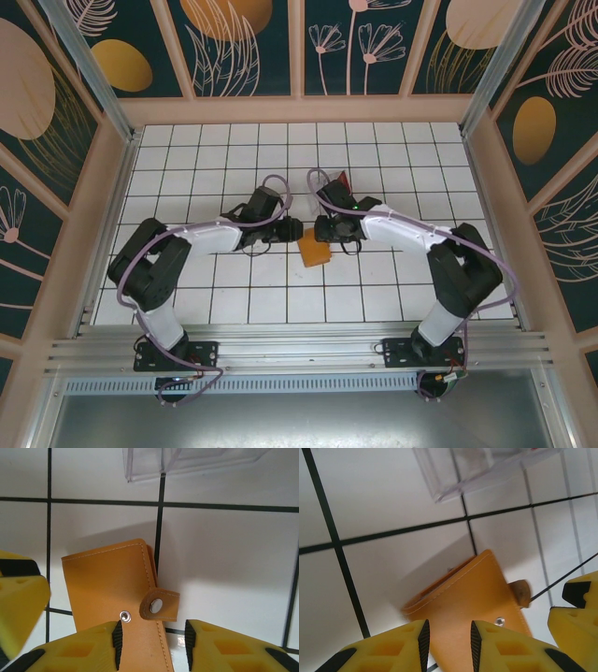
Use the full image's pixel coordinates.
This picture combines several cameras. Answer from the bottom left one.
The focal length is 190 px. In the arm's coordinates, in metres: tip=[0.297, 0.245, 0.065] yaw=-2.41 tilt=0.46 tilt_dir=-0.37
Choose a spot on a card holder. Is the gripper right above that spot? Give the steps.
Card holder: pixel (110, 583)
Where the gripper would land: (160, 614)
Gap right in the image ≈ -0.038 m
Gap up in the image ≈ 0.017 m
Image right, in the arm's axes = (cos(yaw), sin(yaw)) = (cos(-2.41), sin(-2.41)) = (-0.744, -0.668)
Image up, in the arm's axes = (-sin(yaw), cos(yaw)) = (0.668, -0.744)
Move = gap right × image right + gap up × image up = -0.038 × (-0.744, -0.668) + 0.017 × (0.668, -0.744) = (0.040, 0.013) m
Goal = tip + move = (0.297, 0.245) + (0.040, 0.013) = (0.337, 0.258) m
Distance to move = √(0.040² + 0.013²) = 0.042 m
Lined up (within 0.02 m)? 0.042 ≥ 0.02, so no
